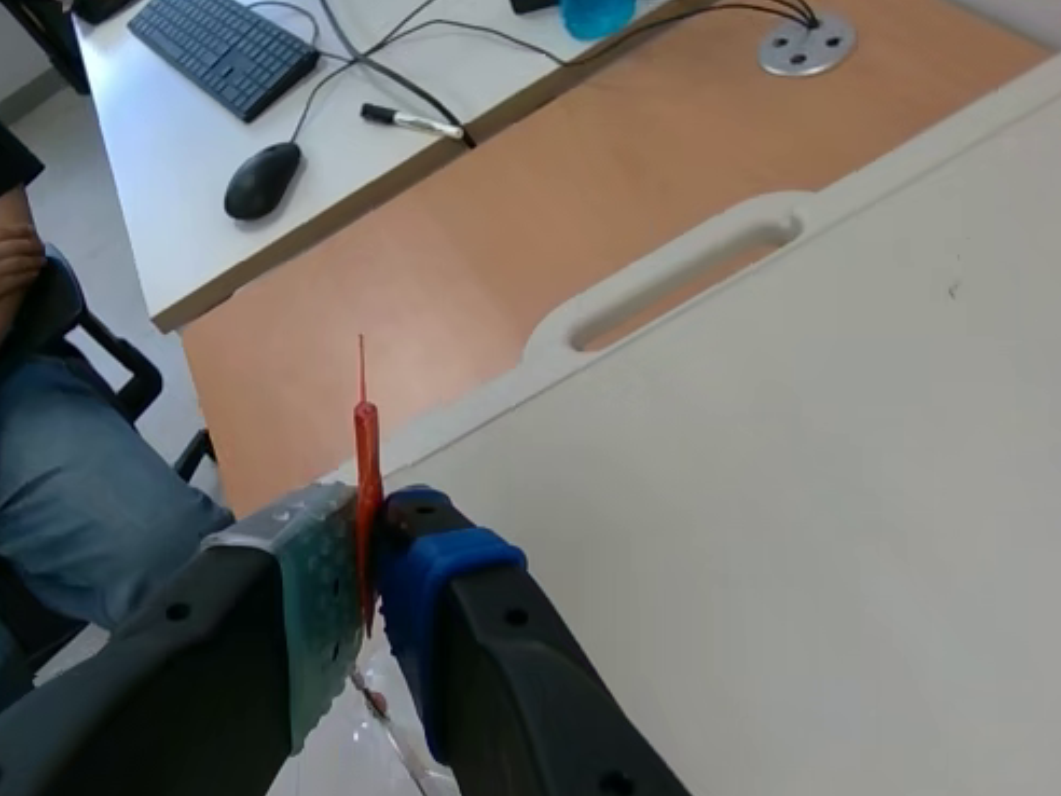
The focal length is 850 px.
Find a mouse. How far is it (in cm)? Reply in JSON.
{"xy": [257, 188], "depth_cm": 82.3}
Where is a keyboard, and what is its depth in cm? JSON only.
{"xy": [238, 55], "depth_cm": 99.2}
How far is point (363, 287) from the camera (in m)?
0.740
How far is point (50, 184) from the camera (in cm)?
255.4
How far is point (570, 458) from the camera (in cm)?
31.7
